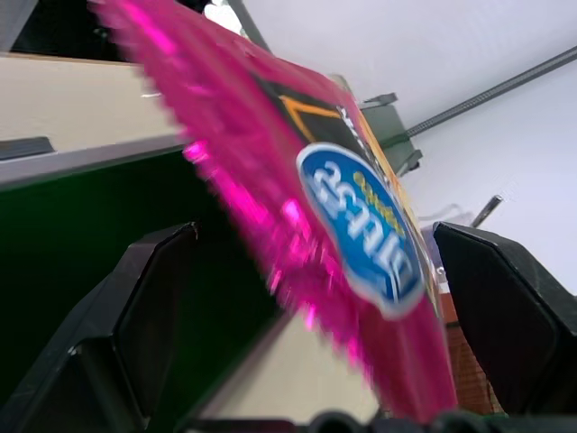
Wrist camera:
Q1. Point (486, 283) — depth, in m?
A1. Approximately 0.079 metres.

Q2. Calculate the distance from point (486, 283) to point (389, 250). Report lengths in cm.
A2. Approximately 2.8 centimetres.

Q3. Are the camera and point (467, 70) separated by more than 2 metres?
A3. No.

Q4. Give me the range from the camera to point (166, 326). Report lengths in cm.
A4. Approximately 7.8 centimetres.

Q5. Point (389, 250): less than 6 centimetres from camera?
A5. No.

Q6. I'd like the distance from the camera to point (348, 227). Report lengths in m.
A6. Approximately 0.091 metres.

